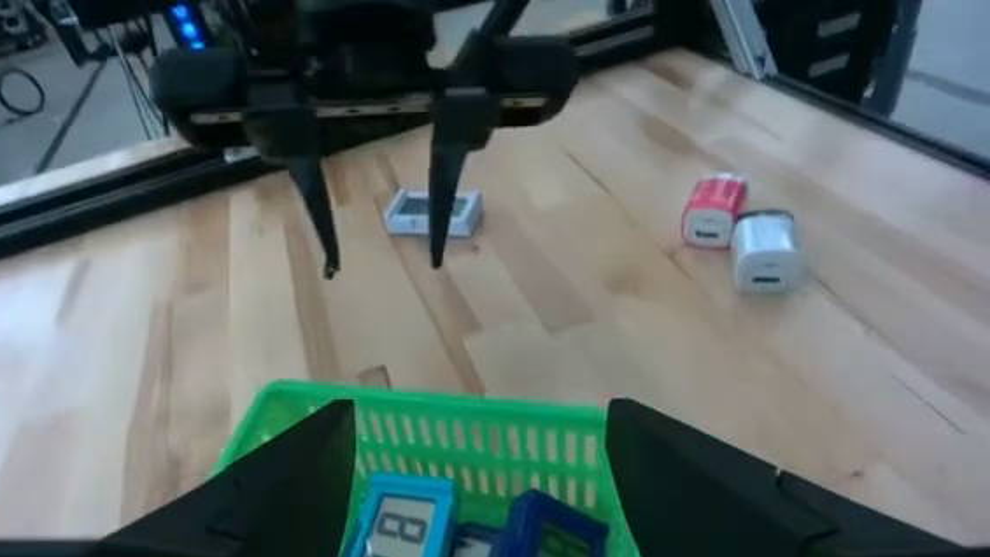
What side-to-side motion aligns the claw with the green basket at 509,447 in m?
right by 0.017 m
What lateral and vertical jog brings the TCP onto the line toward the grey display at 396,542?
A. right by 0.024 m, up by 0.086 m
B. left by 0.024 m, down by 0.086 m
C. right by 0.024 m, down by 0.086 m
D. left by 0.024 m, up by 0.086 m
B. left by 0.024 m, down by 0.086 m
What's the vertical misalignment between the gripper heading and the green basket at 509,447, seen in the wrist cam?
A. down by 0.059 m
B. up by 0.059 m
A. down by 0.059 m
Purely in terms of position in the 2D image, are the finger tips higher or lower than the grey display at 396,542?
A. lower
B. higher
B. higher
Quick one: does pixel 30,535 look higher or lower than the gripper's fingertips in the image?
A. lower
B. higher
A. lower
